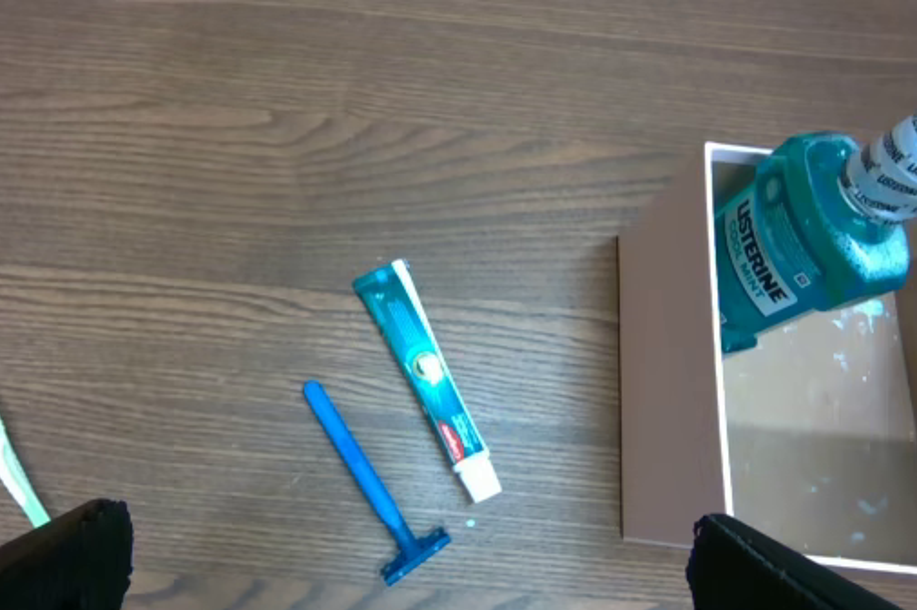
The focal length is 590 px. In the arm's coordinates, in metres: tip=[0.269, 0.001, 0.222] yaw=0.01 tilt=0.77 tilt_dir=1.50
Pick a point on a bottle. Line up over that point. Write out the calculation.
Bottle: at (810, 232)
Where the gripper would land: (371, 521)
Gap right in the image ≈ 0.171 m
Gap up in the image ≈ 0.113 m
Image right, in the arm's axes = (cos(yaw), sin(yaw)) = (cos(0.01), sin(0.01)) = (1.000, 0.010)
Image up, in the arm's axes = (-sin(yaw), cos(yaw)) = (-0.010, 1.000)
Move = gap right · image right + gap up · image up = 0.171 · (1.000, 0.010) + 0.113 · (-0.010, 1.000) = (0.170, 0.115) m
Goal = tip + move = (0.269, 0.001) + (0.170, 0.115) = (0.439, 0.116) m
Length of the move = √(0.170² + 0.115²) = 0.205 m
Lined up already (within 0.02 m)? 0.205 ≥ 0.02, so no
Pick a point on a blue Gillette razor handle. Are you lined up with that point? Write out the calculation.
Blue Gillette razor handle: at (415, 549)
Where the gripper would land: (371, 521)
Gap right in the image ≈ 0.023 m
Gap up in the image ≈ -0.013 m
Image right, in the arm's axes = (cos(yaw), sin(yaw)) = (cos(0.01), sin(0.01)) = (1.000, 0.010)
Image up, in the arm's axes = (-sin(yaw), cos(yaw)) = (-0.010, 1.000)
Move = gap right · image right + gap up · image up = 0.023 · (1.000, 0.010) + (-0.013) · (-0.010, 1.000) = (0.023, -0.013) m
Goal = tip + move = (0.269, 0.001) + (0.023, -0.013) = (0.292, -0.012) m
Length of the move = √(0.023² + (-0.013)²) = 0.026 m
Lined up (within 0.02 m)? 0.026 ≥ 0.02, so no
